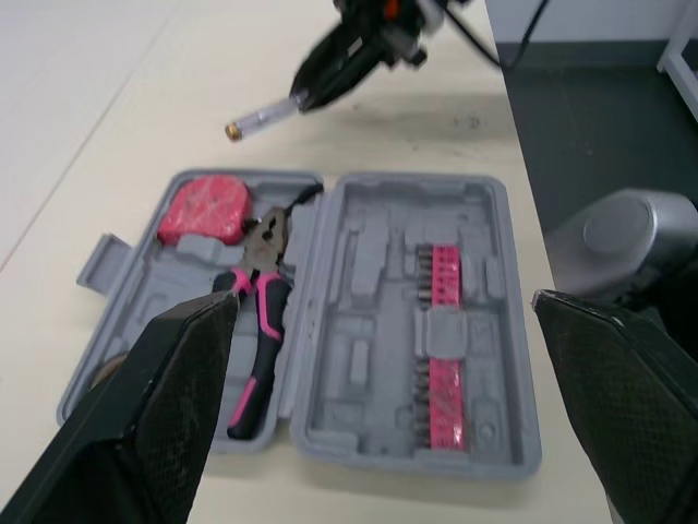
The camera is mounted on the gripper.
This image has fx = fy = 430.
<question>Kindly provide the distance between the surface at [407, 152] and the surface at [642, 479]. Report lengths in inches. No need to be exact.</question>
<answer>12 inches</answer>
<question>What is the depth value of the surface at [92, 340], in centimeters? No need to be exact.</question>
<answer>26 centimeters</answer>
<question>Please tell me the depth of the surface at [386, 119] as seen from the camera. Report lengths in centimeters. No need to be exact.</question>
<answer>37 centimeters</answer>
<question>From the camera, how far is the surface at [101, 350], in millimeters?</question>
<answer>252 millimeters</answer>
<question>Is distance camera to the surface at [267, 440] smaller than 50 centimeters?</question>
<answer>Yes</answer>
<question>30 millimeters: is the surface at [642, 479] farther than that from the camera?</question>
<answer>Yes</answer>
